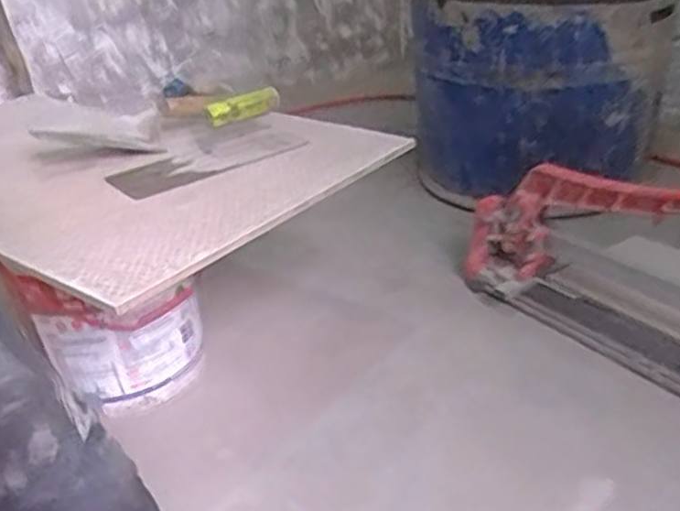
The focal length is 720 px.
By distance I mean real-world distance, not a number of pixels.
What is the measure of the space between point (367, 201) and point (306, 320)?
0.476m

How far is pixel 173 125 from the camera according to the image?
1081 mm

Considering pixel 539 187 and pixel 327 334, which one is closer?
pixel 539 187

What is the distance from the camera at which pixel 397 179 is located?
175.1 centimetres

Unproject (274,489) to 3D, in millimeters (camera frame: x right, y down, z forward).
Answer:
(-88, 314, 958)

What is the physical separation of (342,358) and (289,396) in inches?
4.89

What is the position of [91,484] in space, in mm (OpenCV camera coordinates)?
(-171, 158, 494)

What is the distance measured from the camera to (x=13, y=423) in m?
0.439

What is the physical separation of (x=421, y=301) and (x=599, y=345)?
1.090 feet

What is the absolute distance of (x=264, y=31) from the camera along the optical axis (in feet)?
7.517

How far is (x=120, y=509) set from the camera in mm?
543

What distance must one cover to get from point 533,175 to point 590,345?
0.939ft

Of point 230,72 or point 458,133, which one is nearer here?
point 458,133

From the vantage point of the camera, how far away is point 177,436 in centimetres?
105.7

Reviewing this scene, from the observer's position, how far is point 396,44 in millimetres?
2498

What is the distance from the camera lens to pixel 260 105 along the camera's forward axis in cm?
103.2

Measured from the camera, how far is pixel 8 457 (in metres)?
0.443

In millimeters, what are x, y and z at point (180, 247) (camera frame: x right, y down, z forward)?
(-173, -8, 790)

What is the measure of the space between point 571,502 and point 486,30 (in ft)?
2.871

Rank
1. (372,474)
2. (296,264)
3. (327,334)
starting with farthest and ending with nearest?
1. (296,264)
2. (327,334)
3. (372,474)

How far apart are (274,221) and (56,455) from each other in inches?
17.04

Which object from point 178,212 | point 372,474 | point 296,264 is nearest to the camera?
point 178,212

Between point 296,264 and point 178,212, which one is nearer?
point 178,212
